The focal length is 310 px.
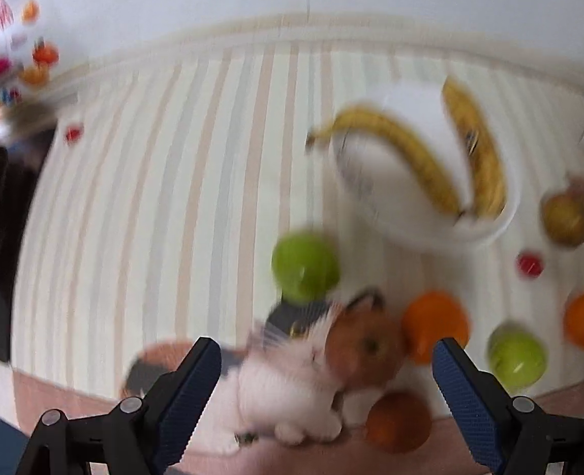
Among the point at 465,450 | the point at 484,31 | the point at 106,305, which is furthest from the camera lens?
the point at 484,31

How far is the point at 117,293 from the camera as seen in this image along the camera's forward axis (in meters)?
0.29

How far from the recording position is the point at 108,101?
1.319ft

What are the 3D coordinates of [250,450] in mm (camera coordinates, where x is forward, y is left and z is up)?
(228, 42, -187)

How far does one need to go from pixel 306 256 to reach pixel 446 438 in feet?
0.69

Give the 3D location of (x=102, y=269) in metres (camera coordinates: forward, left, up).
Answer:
(0.303, 0.216, -0.033)

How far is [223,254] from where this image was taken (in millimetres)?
294

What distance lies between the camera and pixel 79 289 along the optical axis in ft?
0.98

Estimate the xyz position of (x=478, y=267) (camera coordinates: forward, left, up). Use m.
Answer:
(0.264, -0.181, -0.028)

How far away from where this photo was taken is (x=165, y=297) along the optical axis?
0.28 m

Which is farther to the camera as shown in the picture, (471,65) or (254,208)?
(471,65)

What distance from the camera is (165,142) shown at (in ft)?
1.16

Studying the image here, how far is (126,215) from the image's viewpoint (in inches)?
12.71

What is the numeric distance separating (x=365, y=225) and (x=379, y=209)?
2.1 centimetres

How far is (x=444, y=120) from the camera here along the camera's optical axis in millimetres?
319

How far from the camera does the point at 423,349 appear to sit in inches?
8.16

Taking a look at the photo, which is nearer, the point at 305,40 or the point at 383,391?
the point at 383,391

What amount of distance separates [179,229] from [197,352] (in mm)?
233

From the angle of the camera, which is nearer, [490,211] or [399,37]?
[490,211]

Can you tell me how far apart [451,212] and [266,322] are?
7.65 inches

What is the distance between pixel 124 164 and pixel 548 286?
0.52 m

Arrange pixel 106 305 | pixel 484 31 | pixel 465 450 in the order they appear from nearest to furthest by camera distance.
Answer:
pixel 465 450 → pixel 106 305 → pixel 484 31

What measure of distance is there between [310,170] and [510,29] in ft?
1.29
